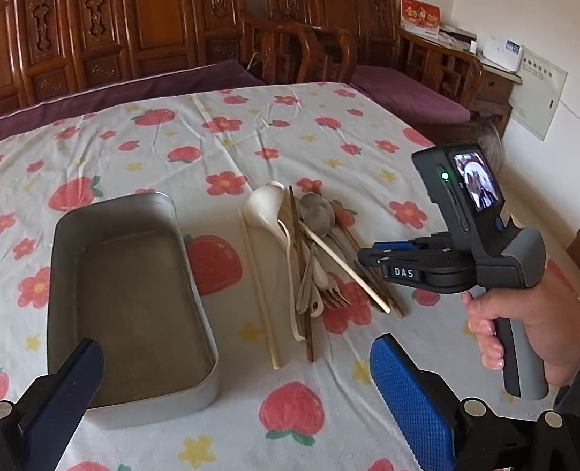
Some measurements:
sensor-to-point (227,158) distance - 460 millimeters.
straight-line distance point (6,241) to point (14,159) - 240 millimeters.
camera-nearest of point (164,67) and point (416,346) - Point (416,346).
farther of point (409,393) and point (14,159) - Point (14,159).
